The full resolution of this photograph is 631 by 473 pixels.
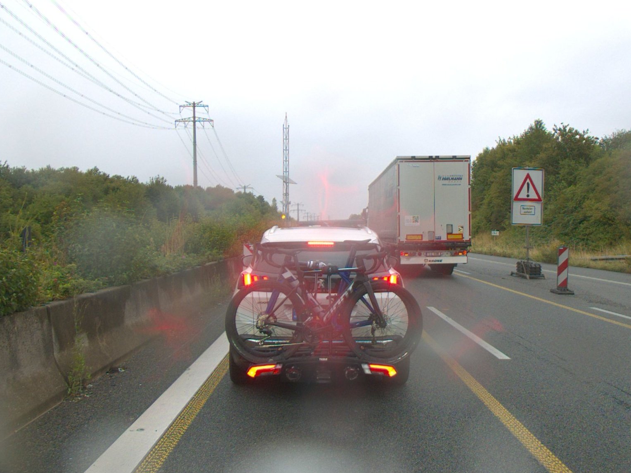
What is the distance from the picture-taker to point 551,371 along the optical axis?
7463 mm

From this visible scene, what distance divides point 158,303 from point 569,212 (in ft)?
140

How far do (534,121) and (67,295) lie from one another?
65.3 m

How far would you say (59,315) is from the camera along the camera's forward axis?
6.52m

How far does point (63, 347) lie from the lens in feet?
21.1

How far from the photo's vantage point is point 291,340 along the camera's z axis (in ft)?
19.0

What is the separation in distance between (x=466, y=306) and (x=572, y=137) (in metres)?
45.9

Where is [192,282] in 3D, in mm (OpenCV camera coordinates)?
(-2336, 828, 12726)

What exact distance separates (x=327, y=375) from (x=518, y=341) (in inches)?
195

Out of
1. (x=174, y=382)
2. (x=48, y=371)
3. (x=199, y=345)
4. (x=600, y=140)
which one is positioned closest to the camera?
(x=48, y=371)

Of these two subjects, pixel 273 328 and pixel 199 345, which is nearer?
pixel 273 328

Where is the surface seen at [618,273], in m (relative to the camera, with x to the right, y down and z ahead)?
(11.99, 1.39, 26.02)

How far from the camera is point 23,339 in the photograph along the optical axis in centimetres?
569

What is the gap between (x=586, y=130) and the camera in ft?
185

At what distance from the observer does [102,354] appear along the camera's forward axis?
7.39m

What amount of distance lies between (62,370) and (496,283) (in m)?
16.4

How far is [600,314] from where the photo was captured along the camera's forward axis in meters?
12.8

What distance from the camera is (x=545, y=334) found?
10233 mm

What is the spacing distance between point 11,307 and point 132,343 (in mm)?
3061

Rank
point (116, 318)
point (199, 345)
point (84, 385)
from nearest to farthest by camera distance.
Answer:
1. point (84, 385)
2. point (116, 318)
3. point (199, 345)

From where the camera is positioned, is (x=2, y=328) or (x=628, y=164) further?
(x=628, y=164)

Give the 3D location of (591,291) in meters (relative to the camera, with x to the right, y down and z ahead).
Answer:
(7.45, 1.43, 17.76)

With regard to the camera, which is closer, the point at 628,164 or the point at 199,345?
the point at 199,345
